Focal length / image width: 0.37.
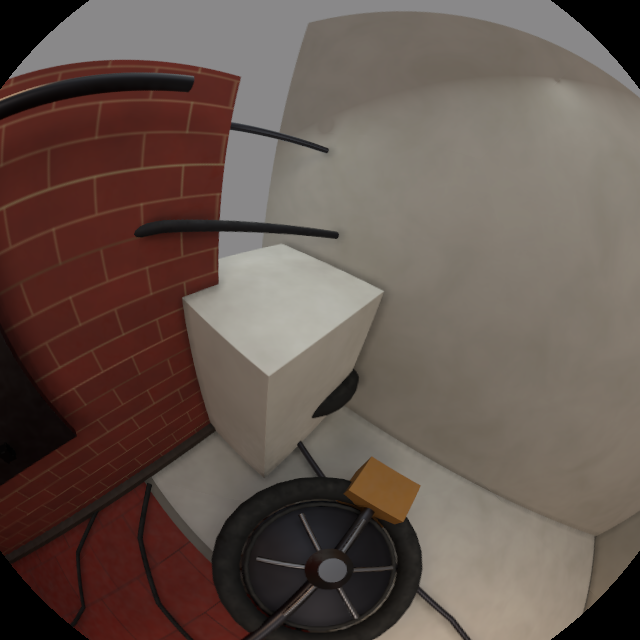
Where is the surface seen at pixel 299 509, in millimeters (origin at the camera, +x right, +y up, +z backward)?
(-86, -799, -777)

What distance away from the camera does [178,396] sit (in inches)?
33.42

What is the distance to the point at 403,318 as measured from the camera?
1.021m

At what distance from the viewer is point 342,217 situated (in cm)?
100.5

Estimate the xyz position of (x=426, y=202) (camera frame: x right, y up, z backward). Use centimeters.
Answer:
(40.6, 44.8, -76.8)

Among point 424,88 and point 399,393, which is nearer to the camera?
point 424,88

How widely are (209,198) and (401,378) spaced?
113.7cm

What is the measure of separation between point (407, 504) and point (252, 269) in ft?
3.891

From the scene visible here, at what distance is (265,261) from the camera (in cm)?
101.3

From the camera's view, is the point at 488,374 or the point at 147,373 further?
the point at 488,374

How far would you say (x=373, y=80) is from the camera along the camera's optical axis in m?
0.622

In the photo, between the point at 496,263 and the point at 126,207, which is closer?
the point at 126,207

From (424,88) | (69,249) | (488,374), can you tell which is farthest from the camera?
(488,374)

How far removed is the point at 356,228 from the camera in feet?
3.242

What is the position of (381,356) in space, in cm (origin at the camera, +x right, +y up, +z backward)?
(31.2, -18.5, -116.9)

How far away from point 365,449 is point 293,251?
1.184 metres

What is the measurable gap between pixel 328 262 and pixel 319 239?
123 millimetres

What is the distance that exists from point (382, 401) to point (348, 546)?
817 mm

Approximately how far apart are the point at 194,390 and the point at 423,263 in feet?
3.651

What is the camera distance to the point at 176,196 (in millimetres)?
495

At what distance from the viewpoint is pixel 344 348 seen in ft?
3.026

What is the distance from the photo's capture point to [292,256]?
111.9cm

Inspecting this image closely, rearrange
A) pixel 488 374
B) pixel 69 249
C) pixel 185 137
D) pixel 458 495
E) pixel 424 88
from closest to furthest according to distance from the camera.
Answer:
pixel 69 249 → pixel 185 137 → pixel 424 88 → pixel 488 374 → pixel 458 495
